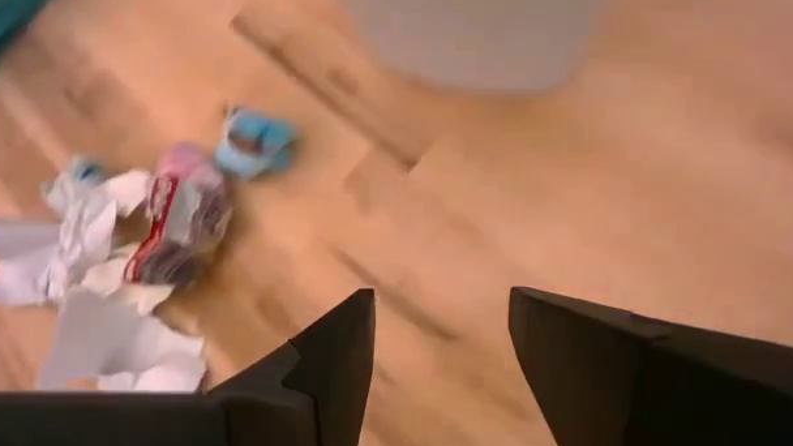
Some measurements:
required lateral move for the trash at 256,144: left
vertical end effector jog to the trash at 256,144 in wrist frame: up by 1.2 centimetres
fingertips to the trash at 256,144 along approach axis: 18.2 centimetres
